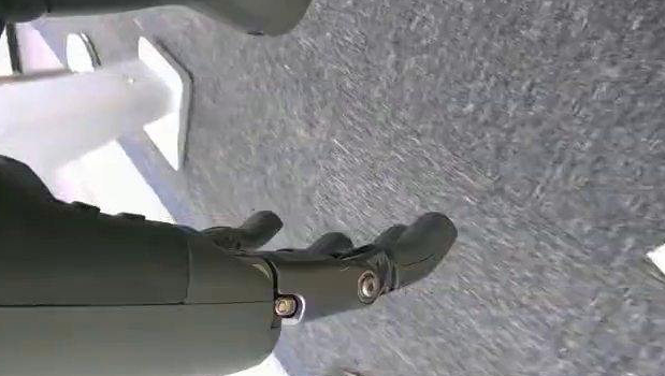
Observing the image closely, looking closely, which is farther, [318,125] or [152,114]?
[152,114]

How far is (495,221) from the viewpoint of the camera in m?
0.699

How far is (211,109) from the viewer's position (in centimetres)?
120.1

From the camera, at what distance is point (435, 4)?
2.196 ft

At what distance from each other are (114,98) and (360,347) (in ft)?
2.976

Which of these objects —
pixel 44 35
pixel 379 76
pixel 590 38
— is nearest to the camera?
pixel 590 38

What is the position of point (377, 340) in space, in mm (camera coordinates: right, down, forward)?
(95, 321, 980)

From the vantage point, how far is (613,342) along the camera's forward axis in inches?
24.50

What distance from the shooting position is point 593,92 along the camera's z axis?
0.554 meters

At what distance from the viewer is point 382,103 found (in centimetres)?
79.4

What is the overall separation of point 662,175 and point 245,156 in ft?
2.808

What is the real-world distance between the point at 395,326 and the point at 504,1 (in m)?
0.618

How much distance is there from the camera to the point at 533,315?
0.697 meters

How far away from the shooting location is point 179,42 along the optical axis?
1.238m

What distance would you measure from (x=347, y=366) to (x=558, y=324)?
55.4 centimetres

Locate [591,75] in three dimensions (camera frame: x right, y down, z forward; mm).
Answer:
(306, -133, 551)

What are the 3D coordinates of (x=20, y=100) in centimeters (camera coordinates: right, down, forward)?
(-76.7, -21.6, 112.0)

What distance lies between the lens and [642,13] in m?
0.498

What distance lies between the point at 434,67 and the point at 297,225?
514mm

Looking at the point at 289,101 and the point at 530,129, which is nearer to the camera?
the point at 530,129

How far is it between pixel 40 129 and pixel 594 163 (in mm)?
1188

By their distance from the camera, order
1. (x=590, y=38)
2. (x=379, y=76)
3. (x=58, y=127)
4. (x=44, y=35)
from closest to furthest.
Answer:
1. (x=590, y=38)
2. (x=379, y=76)
3. (x=58, y=127)
4. (x=44, y=35)

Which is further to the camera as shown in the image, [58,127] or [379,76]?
[58,127]
